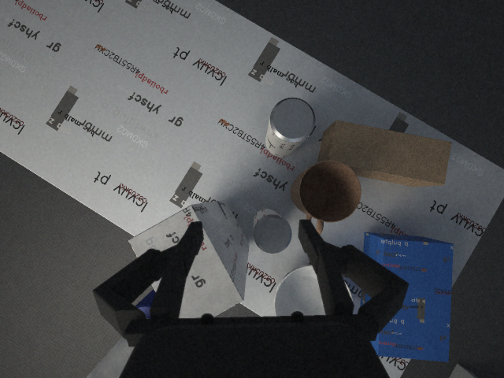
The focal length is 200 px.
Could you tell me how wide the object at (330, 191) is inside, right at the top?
approx. 8.9 centimeters
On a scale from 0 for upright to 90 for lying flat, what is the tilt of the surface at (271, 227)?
approx. 90 degrees
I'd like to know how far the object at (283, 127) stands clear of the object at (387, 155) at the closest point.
approx. 4.6 centimeters
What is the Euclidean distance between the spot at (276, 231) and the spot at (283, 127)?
approx. 14.6 centimeters
